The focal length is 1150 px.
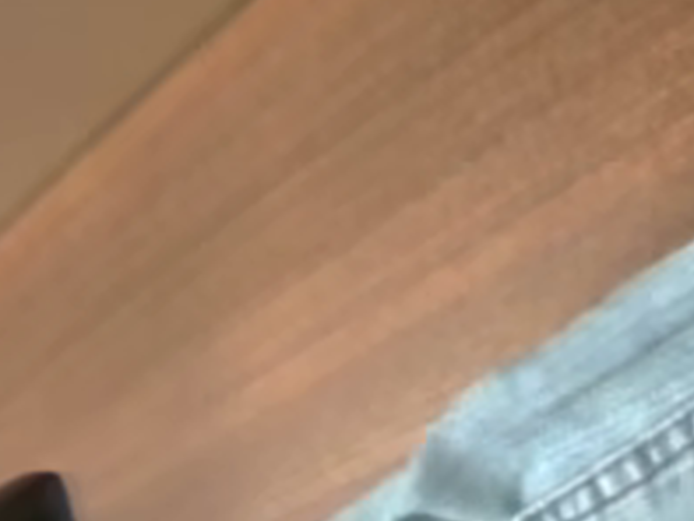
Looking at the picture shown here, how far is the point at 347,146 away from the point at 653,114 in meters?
0.142

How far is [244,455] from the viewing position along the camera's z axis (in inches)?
17.30

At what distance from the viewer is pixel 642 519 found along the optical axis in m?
0.279

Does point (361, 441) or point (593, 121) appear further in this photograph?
point (361, 441)

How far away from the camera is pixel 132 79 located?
54.4 centimetres

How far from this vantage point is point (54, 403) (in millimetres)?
568

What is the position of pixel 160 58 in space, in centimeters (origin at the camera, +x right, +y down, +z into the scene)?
(-7.9, -9.0, 53.2)

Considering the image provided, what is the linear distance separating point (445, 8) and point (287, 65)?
0.305ft

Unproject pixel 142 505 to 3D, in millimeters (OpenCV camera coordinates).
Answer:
(-74, 93, 489)

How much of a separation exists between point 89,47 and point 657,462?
0.335 m

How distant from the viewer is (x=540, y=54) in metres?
0.350

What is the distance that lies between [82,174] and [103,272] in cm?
6.5

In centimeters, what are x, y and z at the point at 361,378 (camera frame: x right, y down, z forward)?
(0.7, 3.8, 39.3)

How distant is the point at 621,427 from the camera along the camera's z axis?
28.5 centimetres

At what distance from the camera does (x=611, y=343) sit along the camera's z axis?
0.284 metres

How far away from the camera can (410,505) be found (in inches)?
12.99

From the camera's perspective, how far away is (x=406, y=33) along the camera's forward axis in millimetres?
408

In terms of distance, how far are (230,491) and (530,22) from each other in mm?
201

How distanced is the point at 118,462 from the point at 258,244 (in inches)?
4.56
